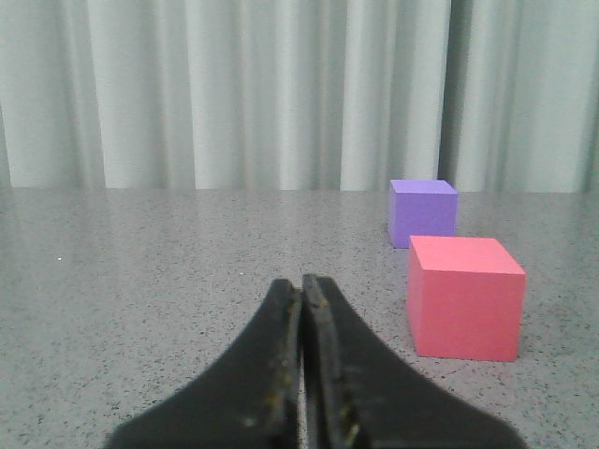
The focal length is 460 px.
Is the breadth of the pinkish-red cube at [466, 284] smaller than 4.1 centimetres? Write 1 for yes and 0 for no.
0

How far off is the purple cube at [423, 205] from whoever took this picture? A rough figure will do. Say it as you would aloud.
Forty-seven centimetres.

